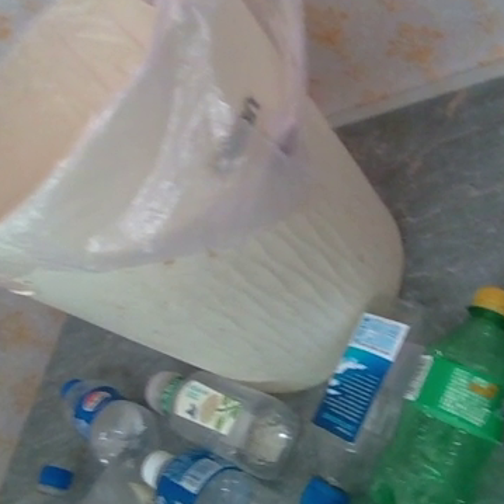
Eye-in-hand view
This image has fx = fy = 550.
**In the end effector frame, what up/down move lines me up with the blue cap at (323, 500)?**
9.8 inches down.

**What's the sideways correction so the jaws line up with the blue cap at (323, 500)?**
1.8 inches to the right.

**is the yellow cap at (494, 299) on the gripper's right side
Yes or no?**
Yes.

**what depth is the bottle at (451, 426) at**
12.9 inches.

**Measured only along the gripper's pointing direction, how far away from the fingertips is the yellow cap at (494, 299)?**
9.4 inches.

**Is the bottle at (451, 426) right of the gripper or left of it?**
Right.

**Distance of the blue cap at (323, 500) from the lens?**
14.4 inches.

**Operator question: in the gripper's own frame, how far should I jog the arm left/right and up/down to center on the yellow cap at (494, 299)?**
6.2 inches to the right; 5.0 inches down.

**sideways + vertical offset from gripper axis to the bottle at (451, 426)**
4.6 inches to the right; 6.9 inches down.

